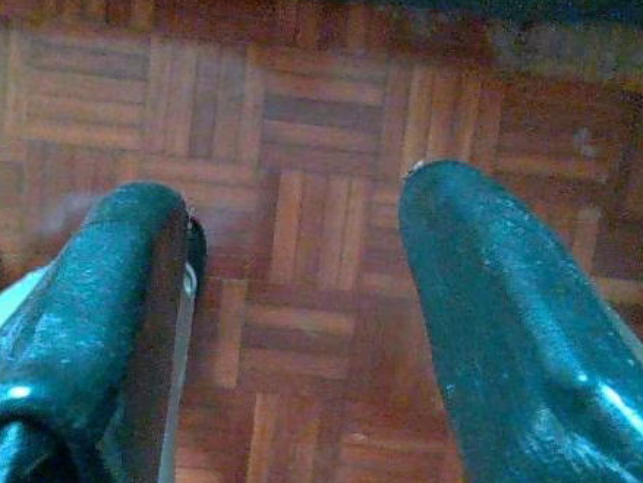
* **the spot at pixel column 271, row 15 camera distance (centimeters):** 64.8
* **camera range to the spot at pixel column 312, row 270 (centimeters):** 69.7
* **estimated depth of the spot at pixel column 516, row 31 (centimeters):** 68.0
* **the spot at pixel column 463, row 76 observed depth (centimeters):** 68.2
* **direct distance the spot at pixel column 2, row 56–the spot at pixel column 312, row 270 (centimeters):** 41.6
